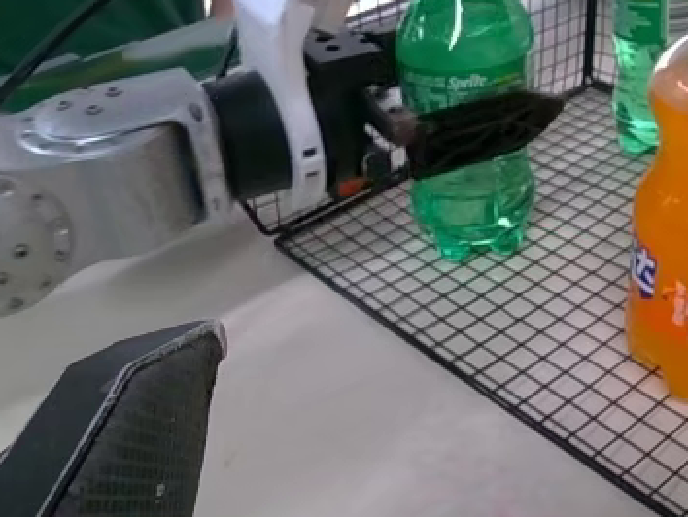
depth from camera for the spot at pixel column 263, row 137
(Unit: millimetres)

~290 mm

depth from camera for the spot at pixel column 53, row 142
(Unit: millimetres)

~257 mm

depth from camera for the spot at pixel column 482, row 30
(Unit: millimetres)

~307 mm

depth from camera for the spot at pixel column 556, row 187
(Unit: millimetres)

~429 mm

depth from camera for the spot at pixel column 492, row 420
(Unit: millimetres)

~291 mm

